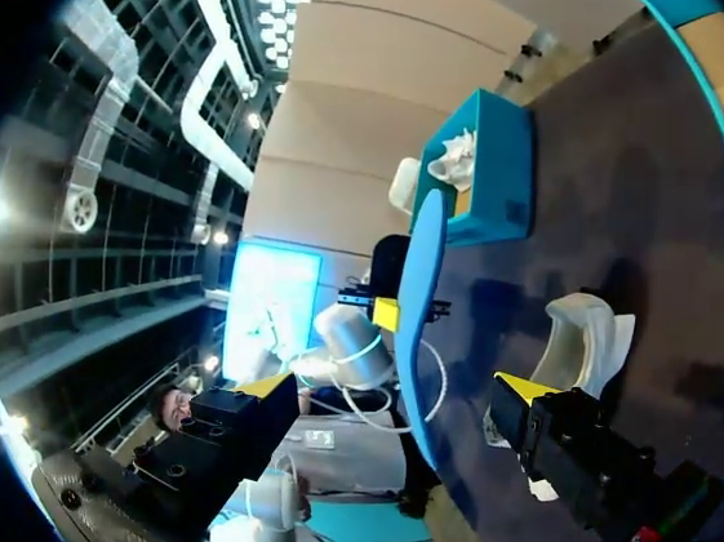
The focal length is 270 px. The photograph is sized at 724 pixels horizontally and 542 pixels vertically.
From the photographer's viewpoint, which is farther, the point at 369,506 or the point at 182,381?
the point at 182,381

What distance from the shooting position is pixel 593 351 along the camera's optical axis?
0.644 feet

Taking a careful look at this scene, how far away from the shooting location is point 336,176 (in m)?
2.069

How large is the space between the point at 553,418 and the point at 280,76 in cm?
694.7

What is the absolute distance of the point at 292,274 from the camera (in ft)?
6.299

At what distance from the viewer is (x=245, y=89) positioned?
4.733 metres

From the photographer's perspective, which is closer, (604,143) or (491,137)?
(604,143)

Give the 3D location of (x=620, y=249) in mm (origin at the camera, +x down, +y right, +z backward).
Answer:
(-32, 336, -236)

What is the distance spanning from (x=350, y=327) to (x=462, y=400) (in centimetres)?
34.6

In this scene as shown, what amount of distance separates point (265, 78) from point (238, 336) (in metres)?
6.133

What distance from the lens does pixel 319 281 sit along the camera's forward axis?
6.775ft

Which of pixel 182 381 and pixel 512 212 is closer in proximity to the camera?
pixel 512 212

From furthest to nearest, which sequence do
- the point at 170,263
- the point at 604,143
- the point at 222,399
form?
the point at 170,263, the point at 604,143, the point at 222,399

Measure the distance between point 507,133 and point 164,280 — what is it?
6.502 m

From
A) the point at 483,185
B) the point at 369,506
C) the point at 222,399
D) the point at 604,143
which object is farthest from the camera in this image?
the point at 369,506

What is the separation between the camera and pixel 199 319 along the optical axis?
5.859 m

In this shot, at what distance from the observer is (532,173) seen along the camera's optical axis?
1.459ft

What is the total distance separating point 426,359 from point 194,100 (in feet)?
16.409

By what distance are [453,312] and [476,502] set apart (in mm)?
505

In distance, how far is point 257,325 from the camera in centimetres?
184.8

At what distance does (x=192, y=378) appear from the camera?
5.727 metres

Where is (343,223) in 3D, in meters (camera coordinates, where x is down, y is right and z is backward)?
(-0.370, -0.145, -2.123)

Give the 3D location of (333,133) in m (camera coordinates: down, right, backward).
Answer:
(-1.117, -0.257, -2.017)
